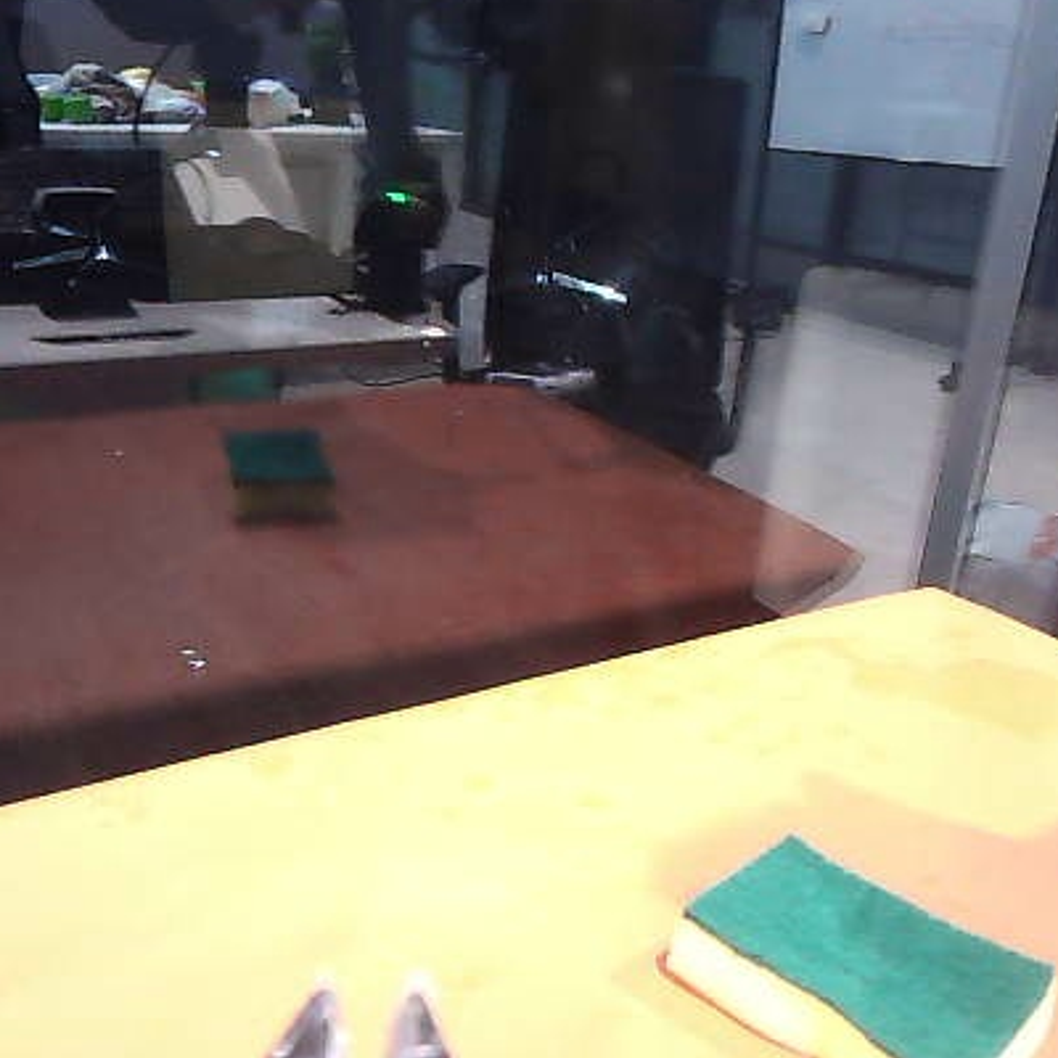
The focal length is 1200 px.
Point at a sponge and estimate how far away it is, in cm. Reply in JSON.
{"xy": [919, 1014], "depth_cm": 37.0}
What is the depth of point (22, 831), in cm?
47.4
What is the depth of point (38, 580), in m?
0.69
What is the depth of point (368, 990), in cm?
40.5
